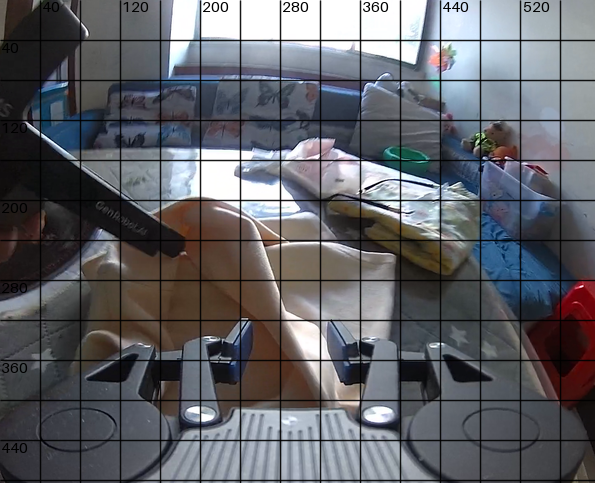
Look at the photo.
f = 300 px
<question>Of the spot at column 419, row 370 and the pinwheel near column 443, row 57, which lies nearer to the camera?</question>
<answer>the spot at column 419, row 370</answer>
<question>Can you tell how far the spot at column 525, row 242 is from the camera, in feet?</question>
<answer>roughly 3.6 feet</answer>
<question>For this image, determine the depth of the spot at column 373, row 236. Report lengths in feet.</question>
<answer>roughly 1.2 feet</answer>
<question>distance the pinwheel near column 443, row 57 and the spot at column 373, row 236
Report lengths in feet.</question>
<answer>roughly 6.8 feet</answer>
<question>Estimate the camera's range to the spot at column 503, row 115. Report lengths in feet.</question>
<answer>roughly 4.7 feet</answer>
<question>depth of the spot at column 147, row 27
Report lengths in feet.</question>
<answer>roughly 4.8 feet</answer>
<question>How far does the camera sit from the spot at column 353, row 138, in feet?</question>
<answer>roughly 5.8 feet</answer>
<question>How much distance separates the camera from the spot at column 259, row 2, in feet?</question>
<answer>roughly 6.6 feet</answer>
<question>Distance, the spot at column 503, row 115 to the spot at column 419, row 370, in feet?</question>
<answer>roughly 6.6 feet</answer>
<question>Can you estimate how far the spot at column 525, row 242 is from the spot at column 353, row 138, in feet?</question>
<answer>roughly 3.8 feet</answer>
